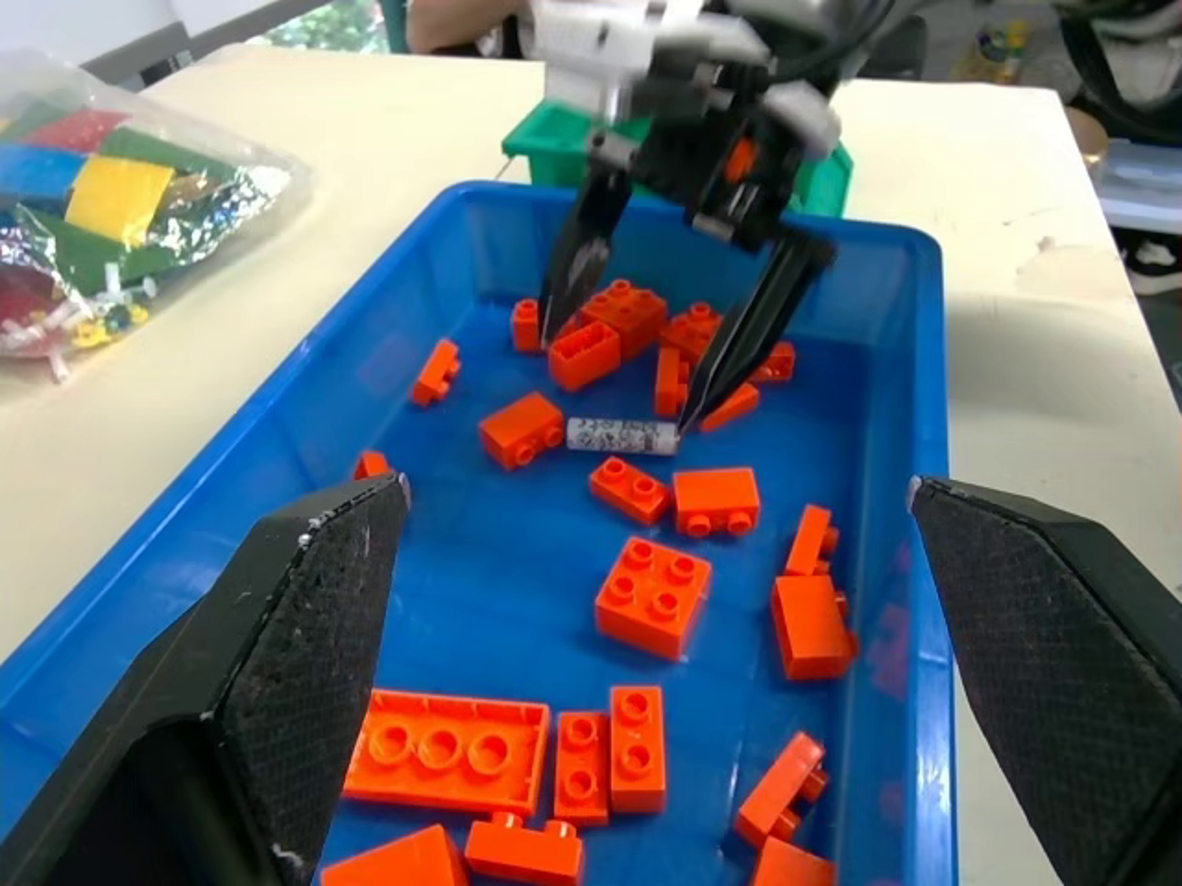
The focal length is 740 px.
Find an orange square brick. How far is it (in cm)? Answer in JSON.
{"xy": [654, 591], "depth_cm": 24.1}
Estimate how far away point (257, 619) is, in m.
0.063
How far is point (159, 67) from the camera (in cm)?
85.1
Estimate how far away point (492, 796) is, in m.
0.203
